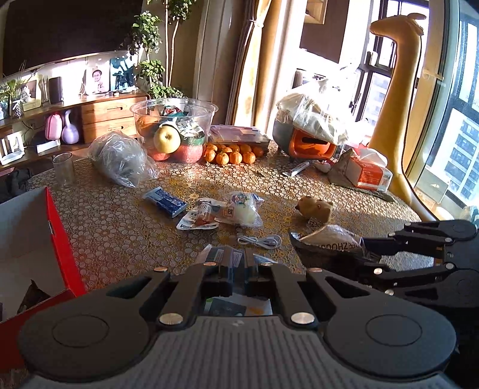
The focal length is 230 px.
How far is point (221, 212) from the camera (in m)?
0.398
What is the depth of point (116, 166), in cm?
42.1
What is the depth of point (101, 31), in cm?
108.3
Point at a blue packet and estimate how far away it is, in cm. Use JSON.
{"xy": [173, 206], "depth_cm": 41.6}
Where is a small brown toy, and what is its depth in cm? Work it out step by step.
Pixel: (310, 207)
Edges: (311, 218), (316, 199)
Span in the image = sqrt((316 - 311)**2 + (218 - 199)**2) = 20 px
Physical span ~ 4.0 cm
Depth = focal length * physical span / span in the image = 230 * 4.0 / 20 = 46.0 cm
